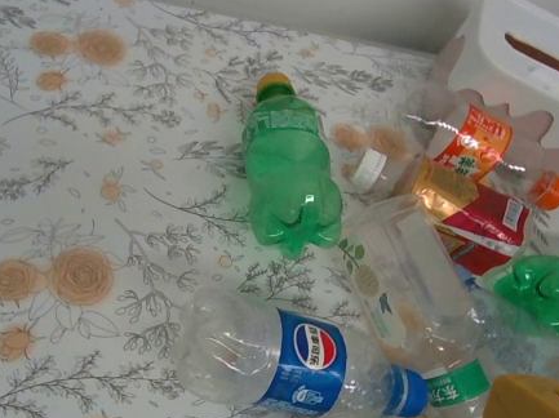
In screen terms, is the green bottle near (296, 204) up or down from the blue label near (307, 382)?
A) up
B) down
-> A
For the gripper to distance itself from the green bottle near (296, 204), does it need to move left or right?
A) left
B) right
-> A
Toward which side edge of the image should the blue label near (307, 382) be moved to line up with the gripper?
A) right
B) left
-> B
